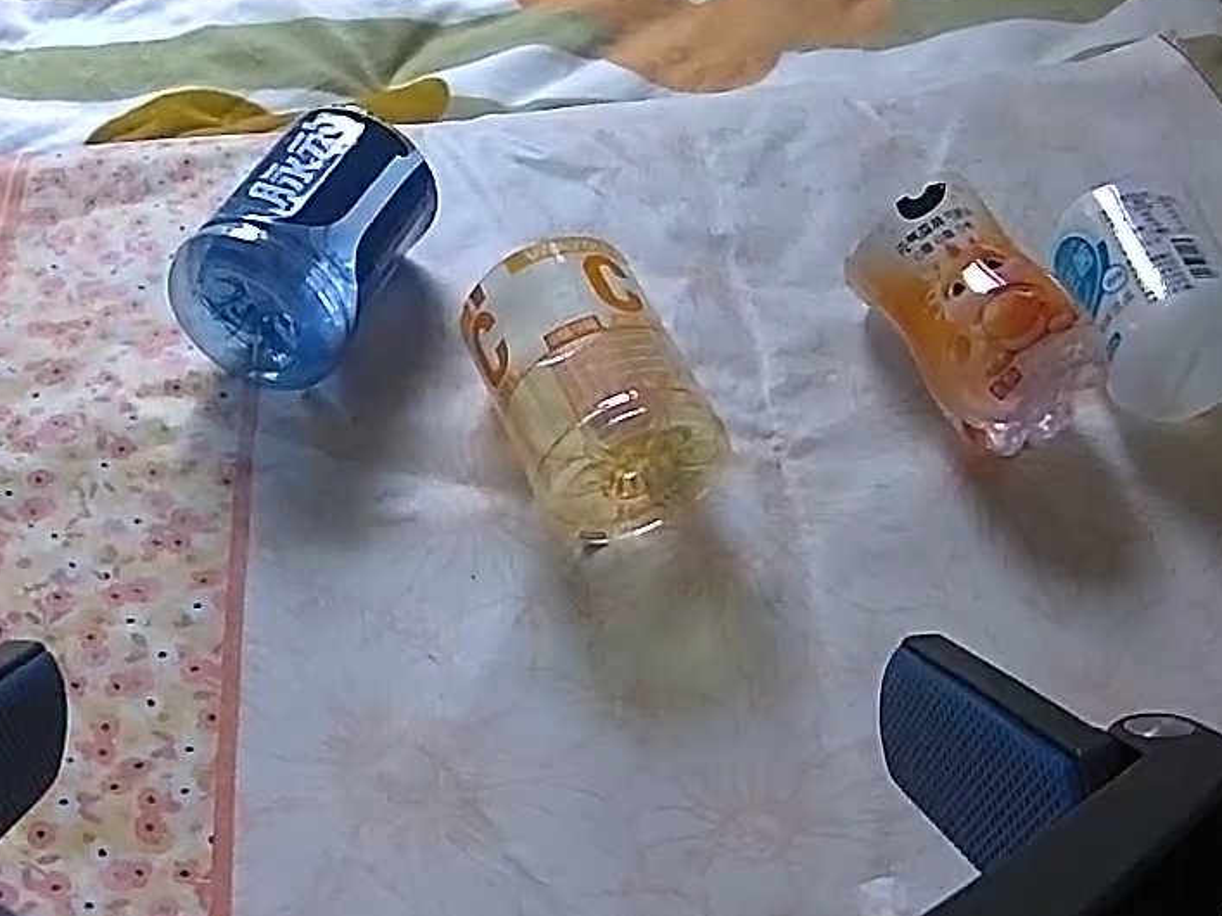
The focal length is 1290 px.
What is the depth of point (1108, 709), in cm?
34.3
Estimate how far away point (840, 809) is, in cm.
32.9
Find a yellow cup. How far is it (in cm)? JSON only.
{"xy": [595, 393], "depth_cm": 36.7}
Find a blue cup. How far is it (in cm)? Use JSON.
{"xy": [305, 249], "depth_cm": 40.6}
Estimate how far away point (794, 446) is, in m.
0.418
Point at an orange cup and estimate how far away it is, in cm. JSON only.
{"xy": [975, 315], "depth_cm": 38.8}
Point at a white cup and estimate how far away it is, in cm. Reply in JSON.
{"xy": [1151, 301], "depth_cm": 38.9}
